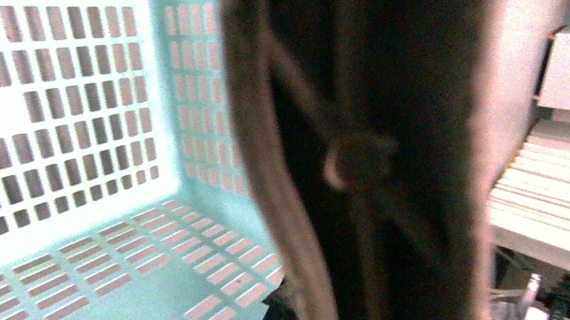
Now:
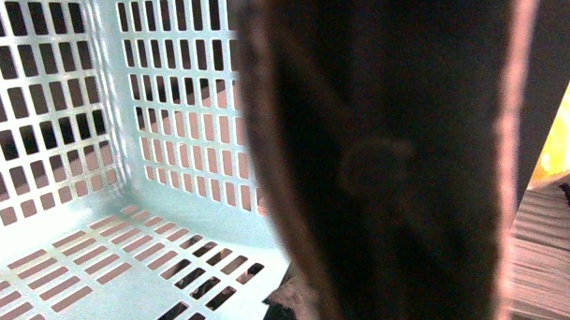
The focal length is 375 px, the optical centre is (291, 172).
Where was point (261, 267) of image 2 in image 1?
out of view
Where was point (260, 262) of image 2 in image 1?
out of view
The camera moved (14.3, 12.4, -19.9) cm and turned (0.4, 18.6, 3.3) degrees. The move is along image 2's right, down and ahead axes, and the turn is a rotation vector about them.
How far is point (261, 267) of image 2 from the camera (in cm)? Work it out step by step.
Same point in image 1: out of view, so can't triangulate
Depth ≈ 27.2 cm
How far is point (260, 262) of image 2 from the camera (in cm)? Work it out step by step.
Same point in image 1: out of view, so can't triangulate
Depth ≈ 27.2 cm
